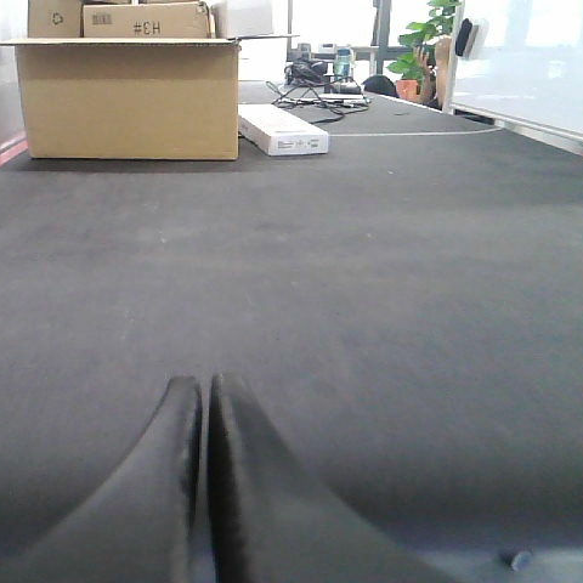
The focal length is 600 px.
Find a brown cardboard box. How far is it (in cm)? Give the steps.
Location: (102, 97)
Edge pixels: (22, 98), (236, 98)
Apparent size = 236 - 22 = 214 px
Actual size ≈ 43.6 cm
Distance = focal length * actual size / apparent size = 600 * 43.6 / 214 = 122.2 cm
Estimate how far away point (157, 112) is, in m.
1.245
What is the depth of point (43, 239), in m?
0.796
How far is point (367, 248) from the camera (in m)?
0.755
